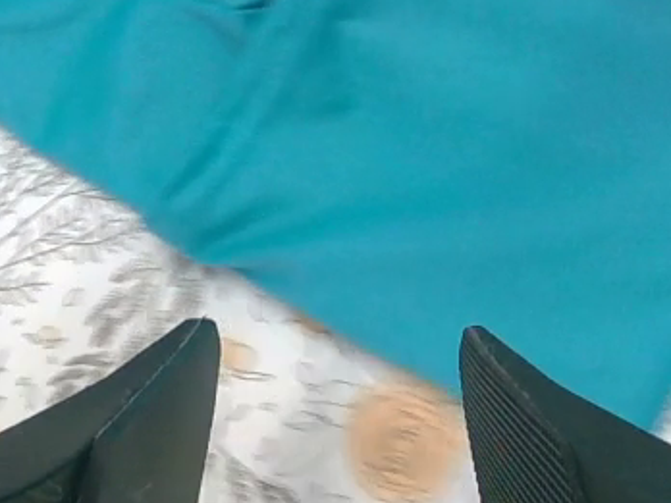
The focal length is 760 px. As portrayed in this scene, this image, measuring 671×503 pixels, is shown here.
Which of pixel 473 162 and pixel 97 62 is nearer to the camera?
pixel 473 162

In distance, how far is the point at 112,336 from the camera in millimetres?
278

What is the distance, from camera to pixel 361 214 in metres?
0.256

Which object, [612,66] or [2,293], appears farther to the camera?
[2,293]

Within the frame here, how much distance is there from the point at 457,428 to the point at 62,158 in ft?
0.576

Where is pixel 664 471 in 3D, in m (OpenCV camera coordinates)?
(0.033, 0.022, 0.076)

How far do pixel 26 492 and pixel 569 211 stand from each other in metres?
0.213

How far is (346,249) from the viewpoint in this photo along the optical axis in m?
0.257

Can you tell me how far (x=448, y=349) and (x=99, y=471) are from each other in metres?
0.178

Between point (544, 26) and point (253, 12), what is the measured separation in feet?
0.335

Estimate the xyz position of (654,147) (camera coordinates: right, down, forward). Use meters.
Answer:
(0.106, -0.035, 0.250)

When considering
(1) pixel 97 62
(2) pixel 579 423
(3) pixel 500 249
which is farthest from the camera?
(1) pixel 97 62

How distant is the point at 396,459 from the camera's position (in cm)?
25.4

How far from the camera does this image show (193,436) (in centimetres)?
12.8

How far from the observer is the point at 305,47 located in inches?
10.33

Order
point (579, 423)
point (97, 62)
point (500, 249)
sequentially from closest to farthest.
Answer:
point (579, 423), point (500, 249), point (97, 62)

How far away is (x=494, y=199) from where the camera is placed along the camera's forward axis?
0.253m

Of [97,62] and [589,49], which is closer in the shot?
[589,49]

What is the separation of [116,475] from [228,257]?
175 millimetres

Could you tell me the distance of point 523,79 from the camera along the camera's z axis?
0.851 ft

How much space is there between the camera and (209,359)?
0.143 metres

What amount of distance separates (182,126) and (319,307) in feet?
0.265

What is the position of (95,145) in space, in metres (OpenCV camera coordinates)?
(-0.089, -0.039, 0.279)
